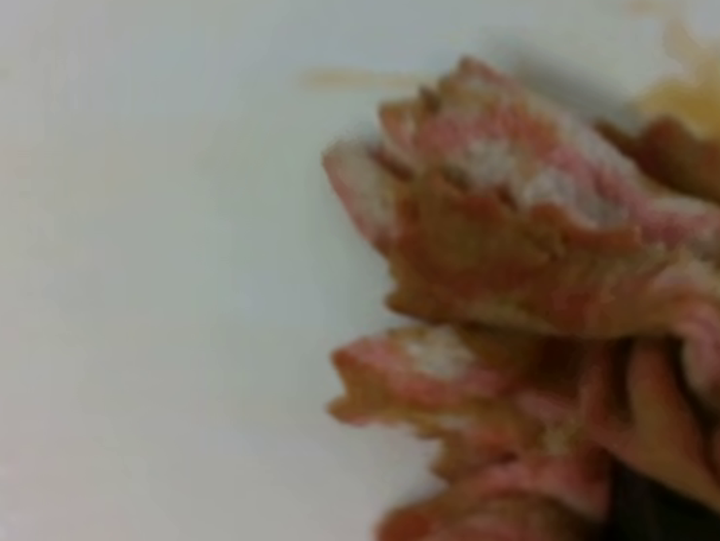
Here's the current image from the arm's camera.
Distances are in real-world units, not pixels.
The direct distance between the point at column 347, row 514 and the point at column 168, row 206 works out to 7 centimeters.
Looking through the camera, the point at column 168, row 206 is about 17 centimeters away.
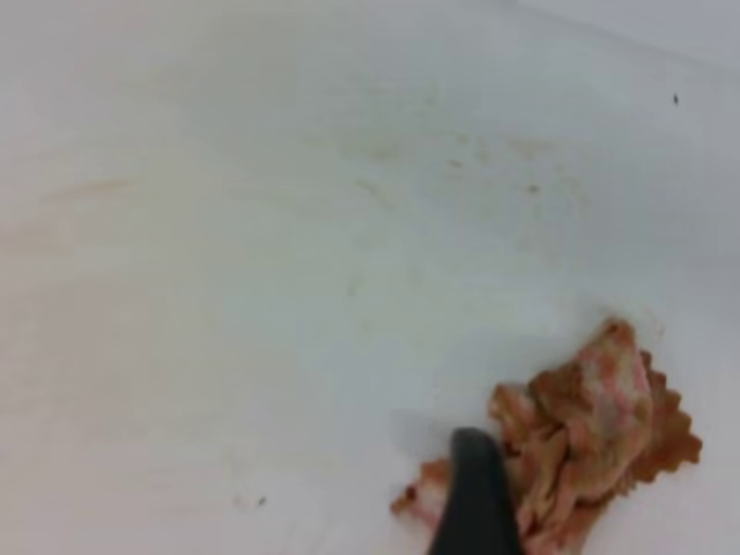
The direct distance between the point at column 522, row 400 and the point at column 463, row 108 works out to 17 centimeters.
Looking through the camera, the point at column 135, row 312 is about 35 centimeters away.
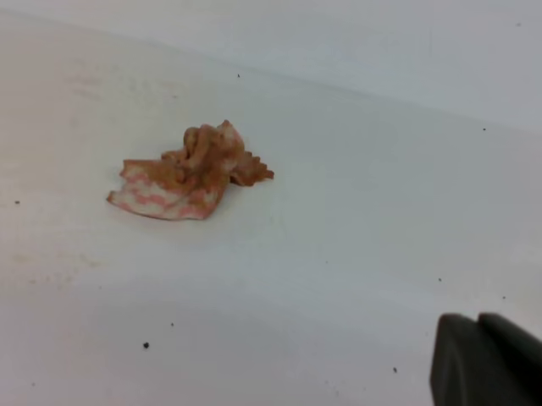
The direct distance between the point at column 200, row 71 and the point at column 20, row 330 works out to 37 centimeters.
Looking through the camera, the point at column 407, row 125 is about 56 centimeters away.
